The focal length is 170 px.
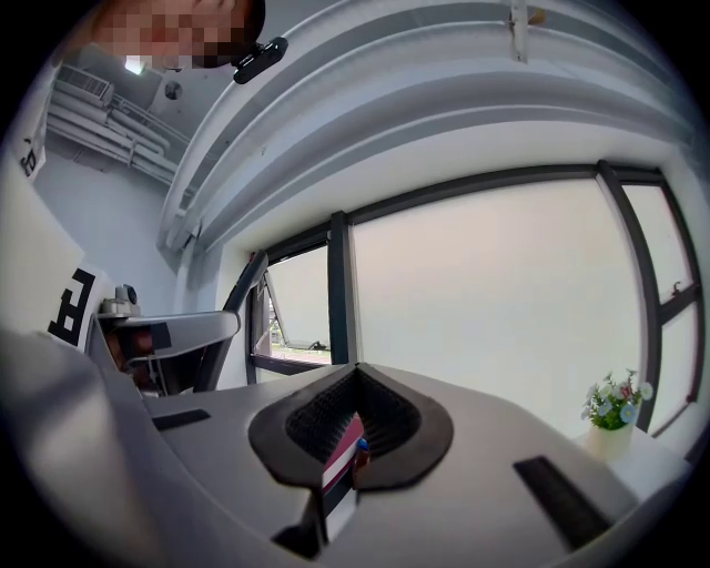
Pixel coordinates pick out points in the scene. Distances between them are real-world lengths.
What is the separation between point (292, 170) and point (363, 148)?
45.6cm

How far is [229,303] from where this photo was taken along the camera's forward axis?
0.469ft

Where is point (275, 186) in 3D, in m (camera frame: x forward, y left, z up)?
(0.892, 0.507, 0.594)

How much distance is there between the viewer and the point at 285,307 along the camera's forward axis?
127.2 centimetres

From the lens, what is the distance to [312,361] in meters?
0.963

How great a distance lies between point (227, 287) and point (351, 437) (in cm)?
128.8

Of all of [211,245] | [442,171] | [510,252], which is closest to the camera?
[510,252]

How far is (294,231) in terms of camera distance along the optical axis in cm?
108.5

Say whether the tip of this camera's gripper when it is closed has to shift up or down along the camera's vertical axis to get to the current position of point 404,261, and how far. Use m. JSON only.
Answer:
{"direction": "up", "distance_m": 0.159}

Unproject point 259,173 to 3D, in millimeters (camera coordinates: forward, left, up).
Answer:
(806, 586, 649)

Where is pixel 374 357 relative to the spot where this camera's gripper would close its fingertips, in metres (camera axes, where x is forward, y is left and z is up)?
(0.664, -0.087, -0.309)

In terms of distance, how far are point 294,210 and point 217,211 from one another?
2.568ft

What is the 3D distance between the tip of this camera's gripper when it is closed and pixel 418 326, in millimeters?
675

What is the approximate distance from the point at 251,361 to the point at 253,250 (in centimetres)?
91.0

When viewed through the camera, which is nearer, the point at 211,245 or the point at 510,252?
the point at 510,252

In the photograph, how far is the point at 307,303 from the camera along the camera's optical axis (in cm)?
114.5

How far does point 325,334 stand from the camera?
1.079 metres

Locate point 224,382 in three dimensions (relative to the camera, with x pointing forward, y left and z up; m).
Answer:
(0.910, 0.955, -0.711)

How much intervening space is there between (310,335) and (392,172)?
1119 millimetres

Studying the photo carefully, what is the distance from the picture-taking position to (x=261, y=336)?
1231 mm

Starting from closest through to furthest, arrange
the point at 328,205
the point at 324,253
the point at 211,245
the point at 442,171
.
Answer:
the point at 442,171, the point at 328,205, the point at 324,253, the point at 211,245

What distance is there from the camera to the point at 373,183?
2.370ft

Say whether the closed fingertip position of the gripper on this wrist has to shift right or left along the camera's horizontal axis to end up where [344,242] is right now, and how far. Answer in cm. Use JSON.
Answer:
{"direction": "left", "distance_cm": 6.5}

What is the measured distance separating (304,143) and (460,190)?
0.816 meters

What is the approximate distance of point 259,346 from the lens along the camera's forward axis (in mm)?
1187

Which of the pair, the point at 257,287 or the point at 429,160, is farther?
the point at 257,287
